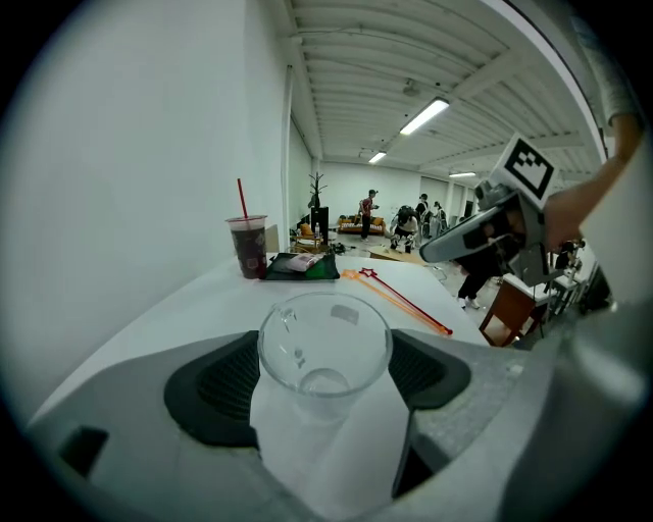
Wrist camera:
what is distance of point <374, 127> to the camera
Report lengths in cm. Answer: About 268.5 centimeters
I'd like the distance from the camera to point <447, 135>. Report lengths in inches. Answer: About 87.7 inches
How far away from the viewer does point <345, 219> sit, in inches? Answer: About 197.7 inches
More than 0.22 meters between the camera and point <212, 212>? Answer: Yes
